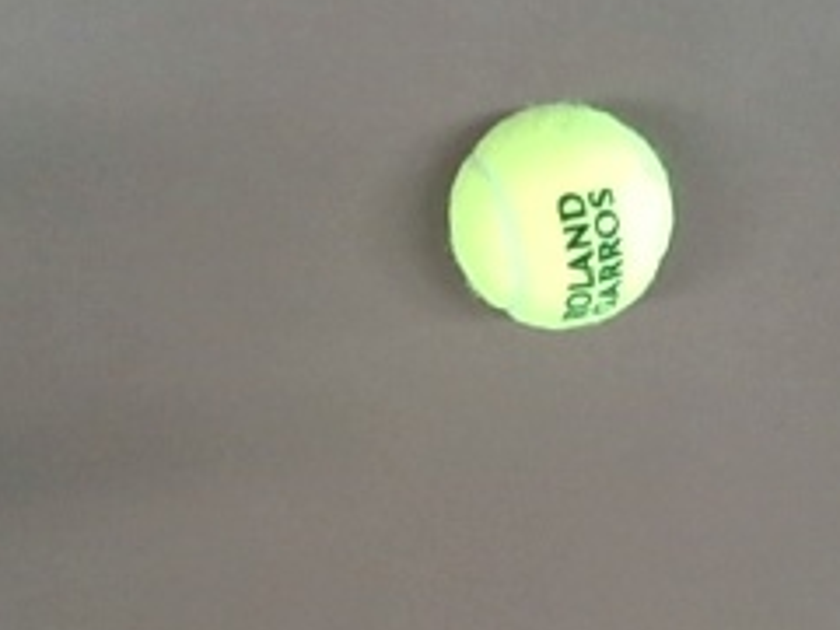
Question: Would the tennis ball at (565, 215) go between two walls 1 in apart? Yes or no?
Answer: No

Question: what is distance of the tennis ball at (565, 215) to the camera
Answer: The camera is 0.389 m from the tennis ball at (565, 215).

